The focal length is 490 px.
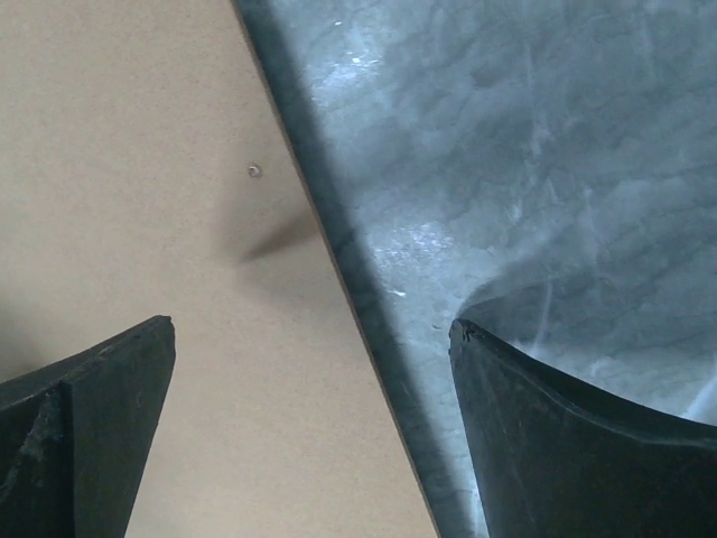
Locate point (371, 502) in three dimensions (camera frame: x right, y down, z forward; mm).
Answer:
(5, 103, 214)

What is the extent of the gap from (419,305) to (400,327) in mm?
12

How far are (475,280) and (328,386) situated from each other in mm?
75

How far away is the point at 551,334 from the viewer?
0.143m

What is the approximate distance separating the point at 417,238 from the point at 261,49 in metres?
0.067

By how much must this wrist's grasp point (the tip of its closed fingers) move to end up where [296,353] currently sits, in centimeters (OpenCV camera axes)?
(-0.9, 1.4, 3.4)

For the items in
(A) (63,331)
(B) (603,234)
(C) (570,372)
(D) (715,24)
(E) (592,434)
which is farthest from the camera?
(A) (63,331)

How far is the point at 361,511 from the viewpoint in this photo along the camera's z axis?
221mm

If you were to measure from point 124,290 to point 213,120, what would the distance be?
9.8cm

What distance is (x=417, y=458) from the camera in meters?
0.195

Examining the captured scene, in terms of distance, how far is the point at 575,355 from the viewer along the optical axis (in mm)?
144

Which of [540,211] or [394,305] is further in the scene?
[394,305]

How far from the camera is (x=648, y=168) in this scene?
0.112 metres

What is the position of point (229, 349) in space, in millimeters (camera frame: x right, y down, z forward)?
(-53, 33, 196)

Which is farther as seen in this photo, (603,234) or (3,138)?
(3,138)

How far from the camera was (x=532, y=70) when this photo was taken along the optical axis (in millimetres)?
109

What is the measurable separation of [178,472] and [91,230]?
15.4cm

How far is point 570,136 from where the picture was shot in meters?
0.114

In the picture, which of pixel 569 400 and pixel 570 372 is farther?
pixel 570 372

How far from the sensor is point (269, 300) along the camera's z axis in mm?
173

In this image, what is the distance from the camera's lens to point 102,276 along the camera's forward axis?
0.204 metres

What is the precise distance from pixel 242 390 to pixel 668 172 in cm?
16.9

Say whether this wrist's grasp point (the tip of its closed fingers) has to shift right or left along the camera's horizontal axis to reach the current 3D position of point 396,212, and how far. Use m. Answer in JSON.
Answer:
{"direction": "right", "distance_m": 0.025}

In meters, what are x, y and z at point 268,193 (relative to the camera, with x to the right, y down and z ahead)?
(-0.028, -0.023, 0.149)

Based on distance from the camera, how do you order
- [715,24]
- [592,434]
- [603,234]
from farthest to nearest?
[603,234], [715,24], [592,434]

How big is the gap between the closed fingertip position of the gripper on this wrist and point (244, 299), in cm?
4.0

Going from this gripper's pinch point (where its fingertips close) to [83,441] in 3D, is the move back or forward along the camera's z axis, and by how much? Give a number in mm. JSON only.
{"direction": "back", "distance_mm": 57}
